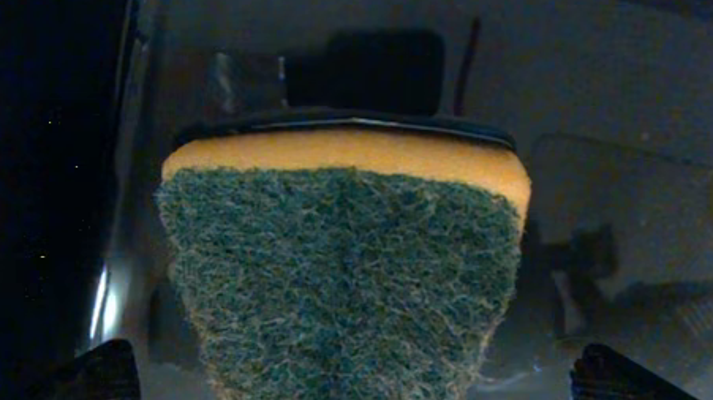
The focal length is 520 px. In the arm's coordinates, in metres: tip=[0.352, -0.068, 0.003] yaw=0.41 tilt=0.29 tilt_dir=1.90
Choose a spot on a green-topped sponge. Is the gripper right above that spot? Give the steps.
Green-topped sponge: at (345, 283)
Going straight down, the gripper lands at: (348, 371)
Offset right in the picture: about 0.000 m
Offset up in the picture: about 0.022 m
Picture right, in the arm's axes = (cos(yaw), sin(yaw)) = (cos(0.41), sin(0.41)) = (0.917, 0.399)
Picture up, in the arm's axes = (-sin(yaw), cos(yaw)) = (-0.399, 0.917)
Move = offset right * picture right + offset up * picture up = 0.000 * (0.917, 0.399) + 0.022 * (-0.399, 0.917) = (-0.009, 0.020) m
Goal = tip + move = (0.352, -0.068) + (-0.009, 0.020) = (0.343, -0.048) m
Distance to move = sqrt((-0.009)^2 + 0.020^2) = 0.022 m
Lined up (within 0.02 m)? 0.022 >= 0.02, so no
